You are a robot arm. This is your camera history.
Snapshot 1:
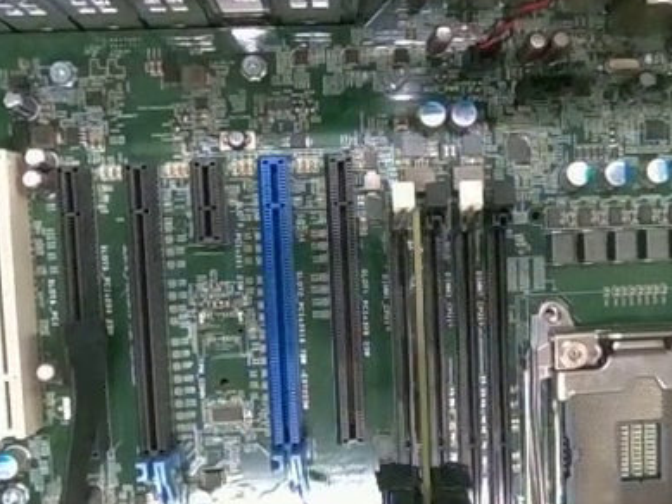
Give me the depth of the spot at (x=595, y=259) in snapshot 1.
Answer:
approx. 213 mm
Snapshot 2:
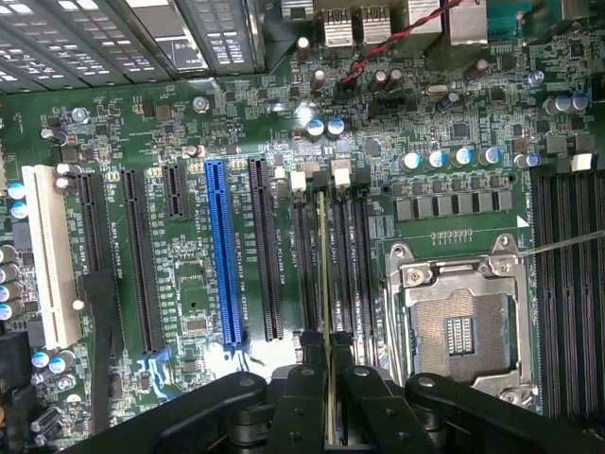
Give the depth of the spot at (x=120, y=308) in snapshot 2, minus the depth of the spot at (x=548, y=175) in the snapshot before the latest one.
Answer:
-31 mm
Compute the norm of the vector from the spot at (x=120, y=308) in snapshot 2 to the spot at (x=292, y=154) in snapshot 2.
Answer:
approx. 117 mm
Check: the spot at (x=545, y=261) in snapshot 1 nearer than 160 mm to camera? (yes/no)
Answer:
no
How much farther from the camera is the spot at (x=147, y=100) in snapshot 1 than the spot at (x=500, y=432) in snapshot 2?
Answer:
138 mm
